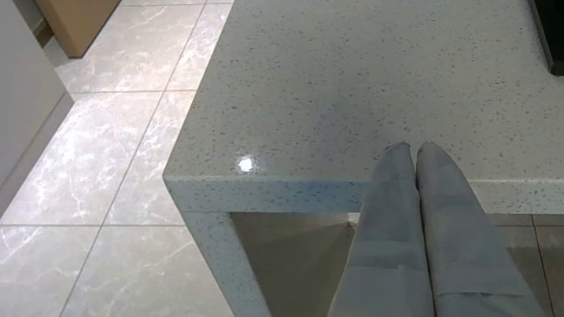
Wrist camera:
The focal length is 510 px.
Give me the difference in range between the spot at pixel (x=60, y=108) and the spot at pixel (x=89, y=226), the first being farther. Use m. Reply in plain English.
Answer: The gap is 0.44 meters.
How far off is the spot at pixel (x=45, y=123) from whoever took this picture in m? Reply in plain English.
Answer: That's 2.08 meters.
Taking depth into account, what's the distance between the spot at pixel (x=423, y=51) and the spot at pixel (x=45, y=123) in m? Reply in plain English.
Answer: Roughly 1.88 meters in a straight line.
